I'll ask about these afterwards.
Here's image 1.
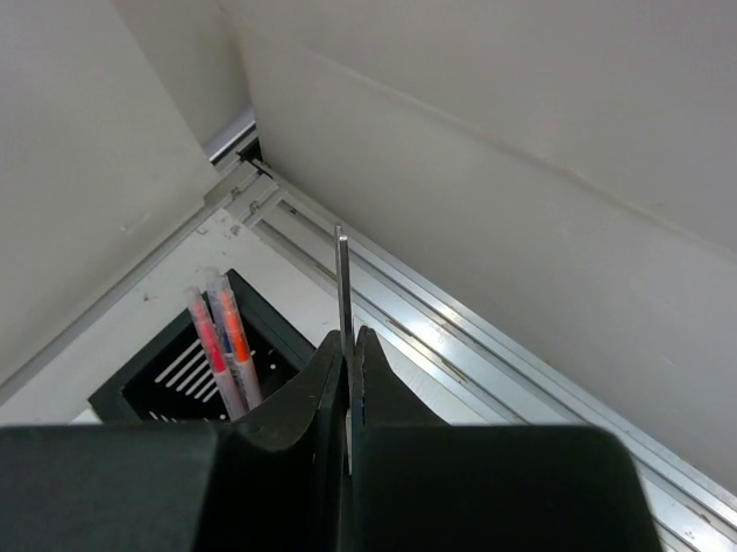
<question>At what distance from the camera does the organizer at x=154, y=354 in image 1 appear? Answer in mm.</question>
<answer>about 255 millimetres</answer>
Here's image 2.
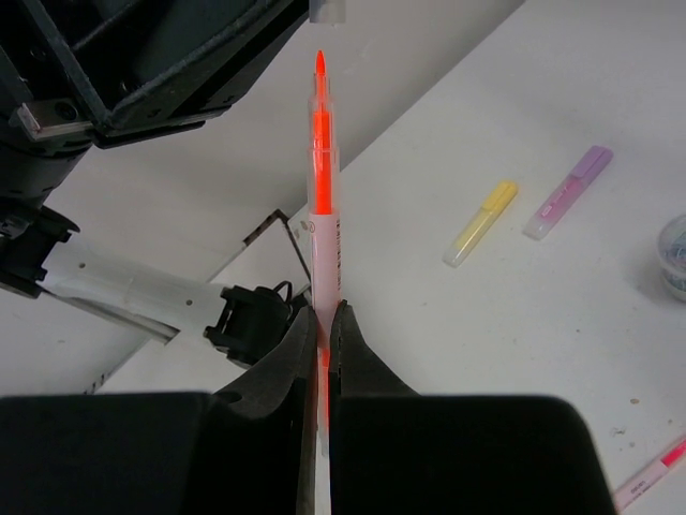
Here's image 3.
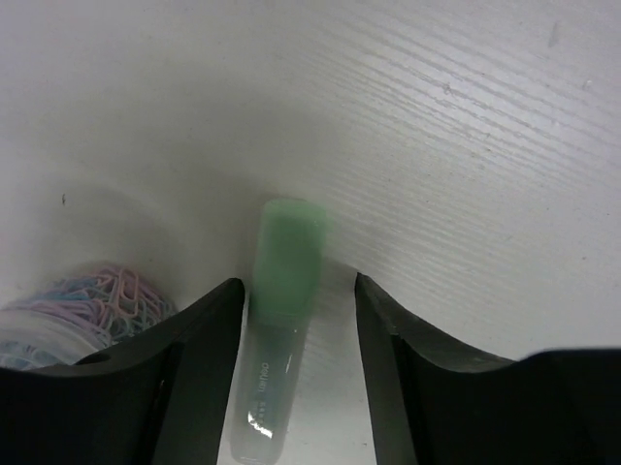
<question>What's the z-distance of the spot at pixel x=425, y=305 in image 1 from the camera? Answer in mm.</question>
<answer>about 418 millimetres</answer>
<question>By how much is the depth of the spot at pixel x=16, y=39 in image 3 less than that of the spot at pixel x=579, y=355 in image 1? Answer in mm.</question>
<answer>223 millimetres</answer>
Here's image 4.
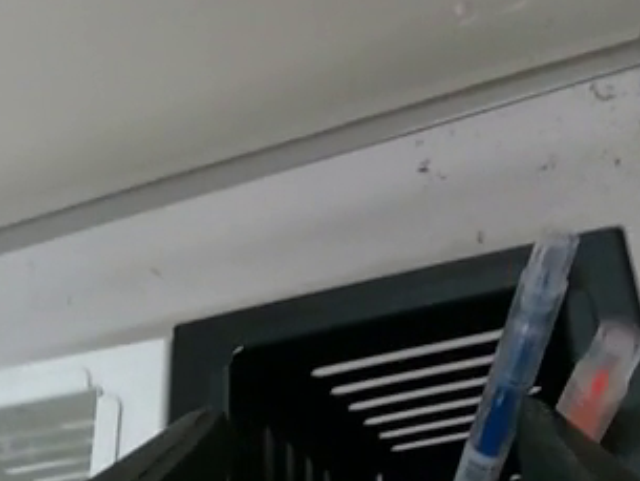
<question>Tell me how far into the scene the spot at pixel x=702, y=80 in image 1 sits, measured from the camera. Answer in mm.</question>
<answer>about 167 millimetres</answer>
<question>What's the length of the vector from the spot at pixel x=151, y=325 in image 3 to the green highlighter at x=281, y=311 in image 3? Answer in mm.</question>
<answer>about 47 millimetres</answer>
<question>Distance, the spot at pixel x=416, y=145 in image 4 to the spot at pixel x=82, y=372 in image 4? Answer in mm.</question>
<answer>about 210 millimetres</answer>
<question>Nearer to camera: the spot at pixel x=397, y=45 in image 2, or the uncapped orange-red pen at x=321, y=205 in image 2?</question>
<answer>the uncapped orange-red pen at x=321, y=205 in image 2</answer>
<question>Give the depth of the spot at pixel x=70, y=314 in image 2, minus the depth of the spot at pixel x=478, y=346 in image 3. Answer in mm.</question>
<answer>625 millimetres</answer>
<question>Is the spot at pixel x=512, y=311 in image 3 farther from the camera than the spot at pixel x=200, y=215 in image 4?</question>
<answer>no</answer>
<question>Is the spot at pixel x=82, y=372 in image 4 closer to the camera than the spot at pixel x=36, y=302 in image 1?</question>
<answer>yes</answer>
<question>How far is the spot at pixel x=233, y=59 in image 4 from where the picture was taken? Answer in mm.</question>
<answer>about 368 millimetres</answer>
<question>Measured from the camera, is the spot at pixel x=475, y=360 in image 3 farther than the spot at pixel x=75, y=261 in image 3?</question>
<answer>no</answer>
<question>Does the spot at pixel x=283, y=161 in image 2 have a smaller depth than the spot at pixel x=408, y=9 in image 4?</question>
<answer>no</answer>
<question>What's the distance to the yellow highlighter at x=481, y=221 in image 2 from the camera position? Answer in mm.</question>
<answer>about 486 millimetres</answer>
